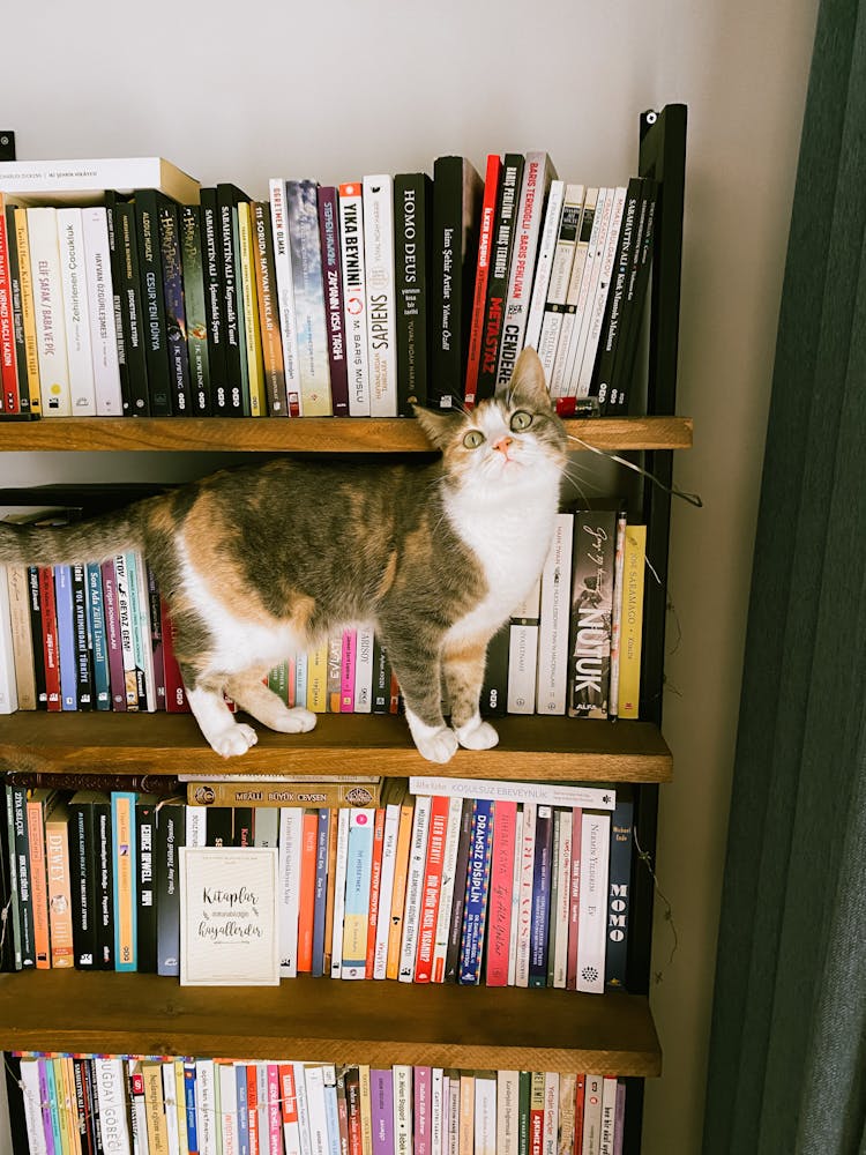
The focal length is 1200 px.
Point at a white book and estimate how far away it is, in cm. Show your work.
Position in the image: (284, 291)
Endpoints: (275, 178), (296, 414)
Size in pixels = √((296 − 275)² + (414 − 178)²) = 237 px
True size ≈ 21.3 cm
Depth = focal length × true size ÷ size in pixels = 1200 × 21.3 ÷ 237 = 107.8 cm
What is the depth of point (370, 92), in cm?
120.7
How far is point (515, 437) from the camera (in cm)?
102.7
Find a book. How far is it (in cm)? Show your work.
Position in the image: (453, 274)
Endpoints: (446, 408), (457, 156)
Size in pixels = √((457 − 446)² + (408 − 156)²) = 252 px
True size ≈ 22.5 cm
Depth = focal length × true size ÷ size in pixels = 1200 × 22.5 ÷ 252 = 107.1 cm
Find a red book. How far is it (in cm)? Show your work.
Position in the image: (482, 275)
Endpoints: (468, 407), (495, 153)
Size in pixels = √((495 − 468)² + (407 − 153)²) = 255 px
True size ≈ 22.6 cm
Depth = focal length × true size ÷ size in pixels = 1200 × 22.6 ÷ 255 = 106.4 cm
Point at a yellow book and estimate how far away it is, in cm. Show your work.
Position in the image: (252, 312)
Endpoints: (243, 201), (259, 416)
Size in pixels = √((259 − 243)² + (416 − 201)²) = 216 px
True size ≈ 19.7 cm
Depth = focal length × true size ÷ size in pixels = 1200 × 19.7 ÷ 216 = 109.4 cm
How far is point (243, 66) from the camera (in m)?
1.213
